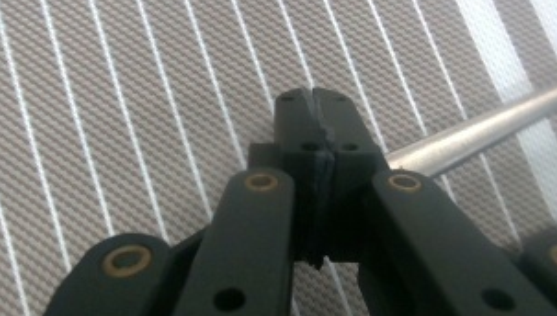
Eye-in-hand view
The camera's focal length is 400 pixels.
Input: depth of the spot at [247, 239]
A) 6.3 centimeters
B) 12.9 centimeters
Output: A
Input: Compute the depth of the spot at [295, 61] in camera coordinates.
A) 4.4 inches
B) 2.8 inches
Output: A
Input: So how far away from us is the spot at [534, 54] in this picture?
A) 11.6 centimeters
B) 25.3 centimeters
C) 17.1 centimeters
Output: A
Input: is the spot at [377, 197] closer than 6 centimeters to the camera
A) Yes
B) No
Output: B
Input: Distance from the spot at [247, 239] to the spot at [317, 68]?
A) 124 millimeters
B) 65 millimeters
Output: B
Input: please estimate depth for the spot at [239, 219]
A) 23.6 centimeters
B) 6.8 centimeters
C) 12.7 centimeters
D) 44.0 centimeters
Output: B
